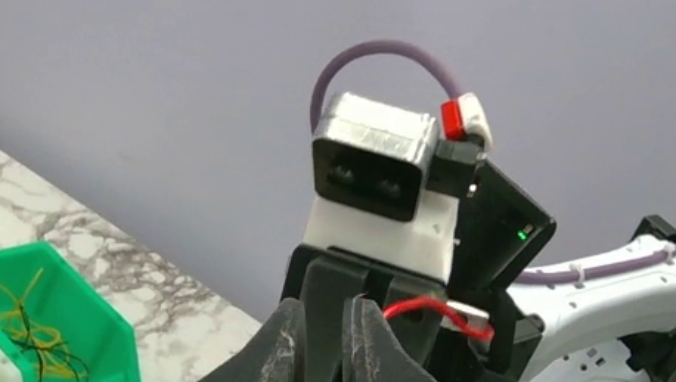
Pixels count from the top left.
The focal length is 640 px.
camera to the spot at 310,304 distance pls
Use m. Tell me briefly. The spot at 310,304 has a depth from the camera of 0.228 m.
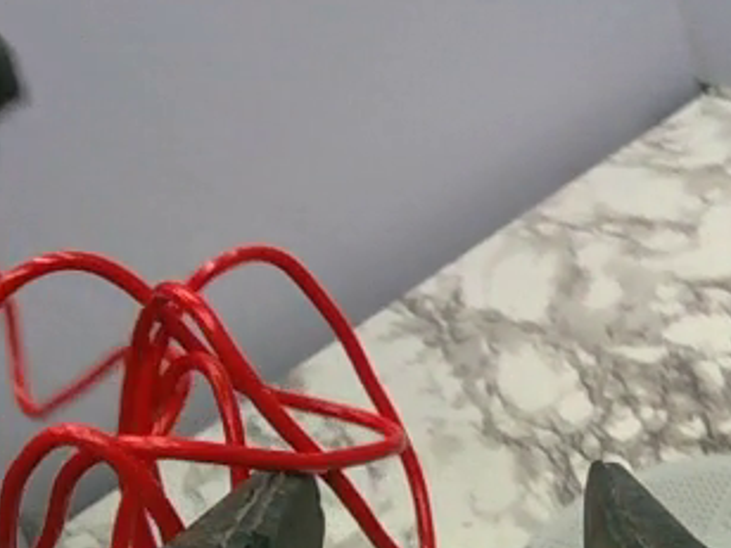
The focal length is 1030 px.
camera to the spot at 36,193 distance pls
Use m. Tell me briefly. The spot at 36,193 has a depth from the camera of 0.791 m.
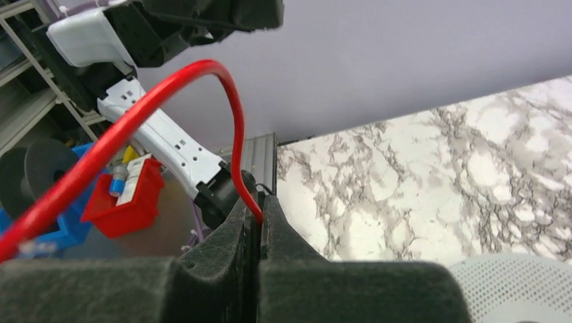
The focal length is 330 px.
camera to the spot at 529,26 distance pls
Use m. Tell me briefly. The spot at 529,26 has a depth from the camera of 0.633 m.
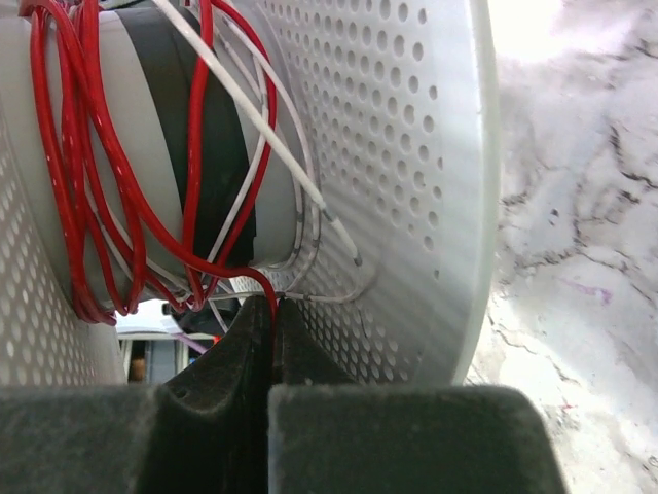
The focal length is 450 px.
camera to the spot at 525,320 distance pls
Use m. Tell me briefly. The spot at 525,320 has a depth from the camera of 0.202 m.
